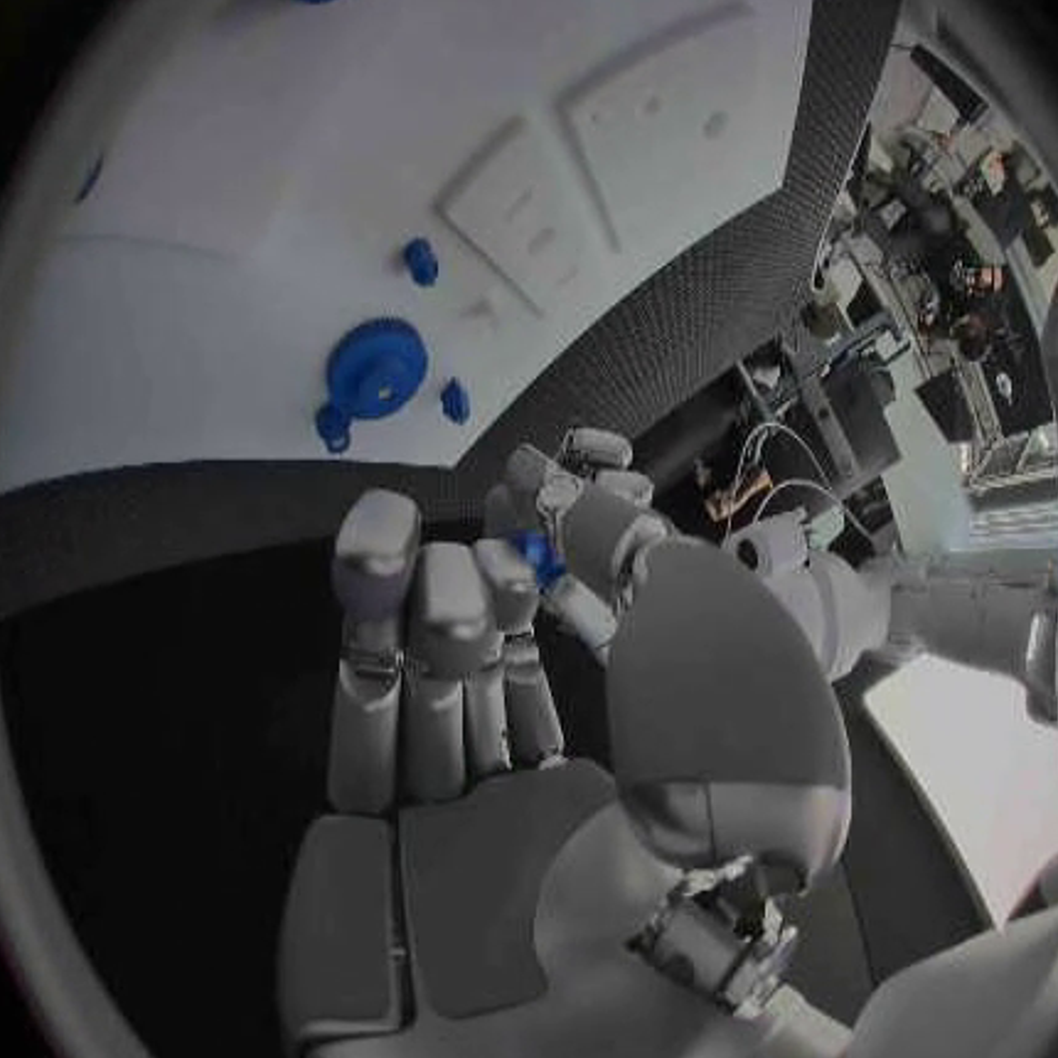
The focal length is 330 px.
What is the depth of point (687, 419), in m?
1.32
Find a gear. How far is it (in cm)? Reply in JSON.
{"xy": [377, 365], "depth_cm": 15.1}
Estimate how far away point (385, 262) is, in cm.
11.9
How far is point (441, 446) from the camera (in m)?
0.30
